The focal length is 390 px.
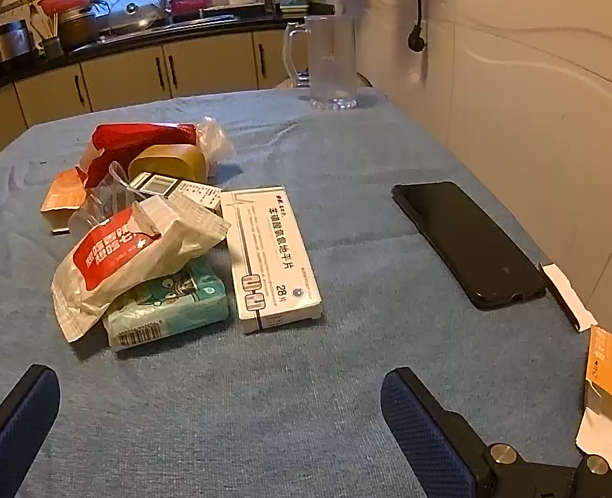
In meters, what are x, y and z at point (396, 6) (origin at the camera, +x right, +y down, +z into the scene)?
(0.253, -0.581, 0.801)

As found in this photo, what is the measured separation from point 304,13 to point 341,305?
1.86m

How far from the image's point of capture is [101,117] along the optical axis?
25.18 inches

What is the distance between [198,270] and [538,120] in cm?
48.5

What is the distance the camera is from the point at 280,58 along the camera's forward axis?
1.47 meters

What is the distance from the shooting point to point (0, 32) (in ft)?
3.61

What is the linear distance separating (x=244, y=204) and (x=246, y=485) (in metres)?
0.20

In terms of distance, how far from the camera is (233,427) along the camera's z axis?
0.19 metres

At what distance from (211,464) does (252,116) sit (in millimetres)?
528

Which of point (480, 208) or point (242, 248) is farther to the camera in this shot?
point (480, 208)

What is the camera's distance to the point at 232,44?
55.31 inches

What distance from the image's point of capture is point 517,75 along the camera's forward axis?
46.9 cm

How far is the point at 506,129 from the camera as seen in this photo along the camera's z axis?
531mm

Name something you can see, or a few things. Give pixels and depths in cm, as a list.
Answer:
- table [227, 421]: 19.1 cm

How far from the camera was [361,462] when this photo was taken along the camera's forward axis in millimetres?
175

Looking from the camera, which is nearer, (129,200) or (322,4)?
(129,200)

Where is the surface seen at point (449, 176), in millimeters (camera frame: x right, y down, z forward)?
(172, -84, 433)
